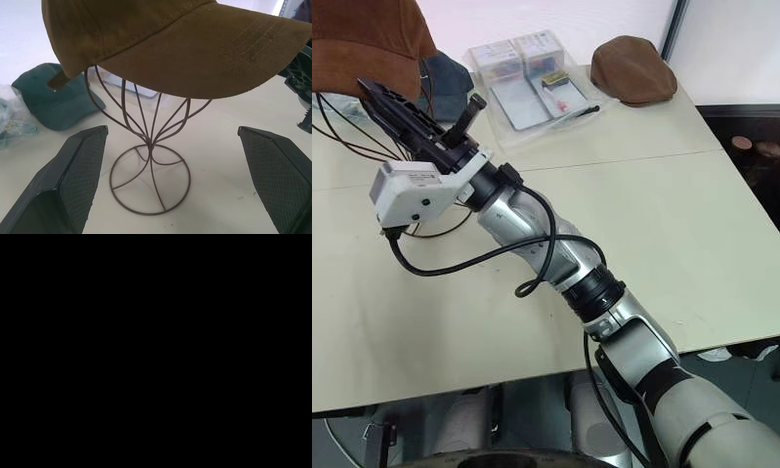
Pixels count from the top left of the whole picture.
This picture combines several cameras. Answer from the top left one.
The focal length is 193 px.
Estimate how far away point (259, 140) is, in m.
0.084
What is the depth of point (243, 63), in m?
0.127
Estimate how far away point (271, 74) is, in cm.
12.3
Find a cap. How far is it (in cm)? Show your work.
Location: (161, 39)
Edge pixels: (53, 49), (301, 49)
Span in the image = 301 - 53 = 248 px
Physical span ≈ 17.0 cm
Depth = focal length · physical span / span in the image = 193 · 17.0 / 248 = 13.2 cm
